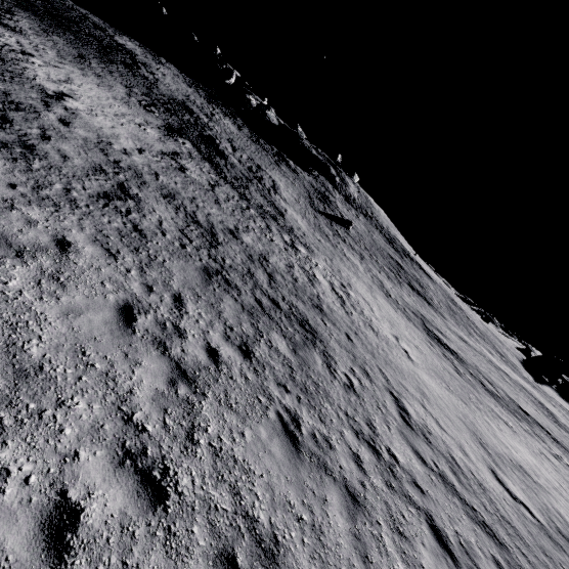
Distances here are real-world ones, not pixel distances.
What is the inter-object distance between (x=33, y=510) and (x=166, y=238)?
8.54 m

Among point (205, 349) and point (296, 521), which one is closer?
point (296, 521)

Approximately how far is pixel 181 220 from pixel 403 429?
36.3ft

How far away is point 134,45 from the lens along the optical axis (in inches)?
1705

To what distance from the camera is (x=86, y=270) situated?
717 centimetres

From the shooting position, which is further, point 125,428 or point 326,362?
point 326,362

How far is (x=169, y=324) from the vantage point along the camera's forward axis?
737cm

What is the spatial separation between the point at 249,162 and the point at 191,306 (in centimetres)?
2970

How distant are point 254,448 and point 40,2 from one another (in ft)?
147

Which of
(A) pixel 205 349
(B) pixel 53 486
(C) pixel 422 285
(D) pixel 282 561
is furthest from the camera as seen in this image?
(C) pixel 422 285

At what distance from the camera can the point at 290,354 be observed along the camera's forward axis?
31.8 feet

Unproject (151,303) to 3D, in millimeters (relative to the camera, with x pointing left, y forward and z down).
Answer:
(3015, 7641, 426)

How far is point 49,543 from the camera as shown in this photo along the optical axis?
3.34 metres

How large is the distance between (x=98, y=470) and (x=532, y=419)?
109 feet

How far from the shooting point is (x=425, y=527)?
23.0ft

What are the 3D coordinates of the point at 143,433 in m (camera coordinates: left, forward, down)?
(2.03, 4.88, 2.15)

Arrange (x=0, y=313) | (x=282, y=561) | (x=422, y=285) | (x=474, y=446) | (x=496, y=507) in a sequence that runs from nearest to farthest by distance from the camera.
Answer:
(x=282, y=561)
(x=0, y=313)
(x=496, y=507)
(x=474, y=446)
(x=422, y=285)

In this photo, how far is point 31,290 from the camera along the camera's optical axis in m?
5.81

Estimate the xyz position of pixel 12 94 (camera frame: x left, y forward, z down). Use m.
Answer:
(10.57, 13.07, -7.42)

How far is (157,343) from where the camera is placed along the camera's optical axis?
21.8ft

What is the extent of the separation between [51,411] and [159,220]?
864cm

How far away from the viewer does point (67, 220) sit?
27.4 ft

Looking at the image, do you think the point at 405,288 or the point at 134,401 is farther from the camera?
the point at 405,288
